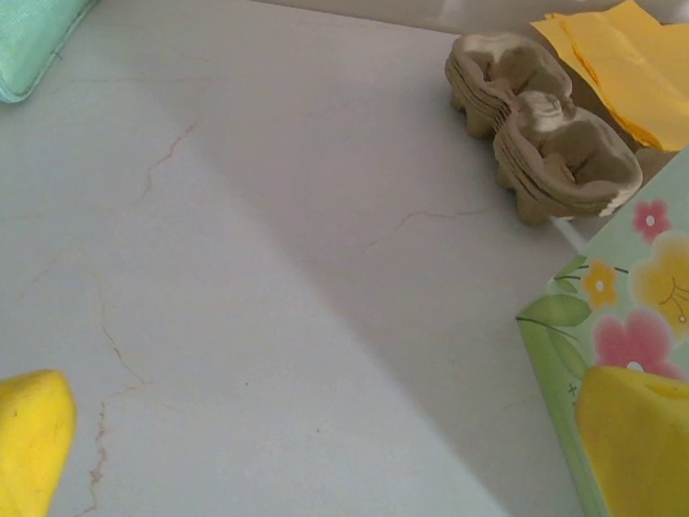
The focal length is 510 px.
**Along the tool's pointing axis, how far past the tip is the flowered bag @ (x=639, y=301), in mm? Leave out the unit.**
157

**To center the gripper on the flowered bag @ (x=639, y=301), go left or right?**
right

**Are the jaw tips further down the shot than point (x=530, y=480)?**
no

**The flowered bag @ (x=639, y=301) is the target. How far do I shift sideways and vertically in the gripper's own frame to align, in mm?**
right: 174; down: 93

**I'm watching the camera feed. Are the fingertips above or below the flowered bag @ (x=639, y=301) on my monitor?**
below

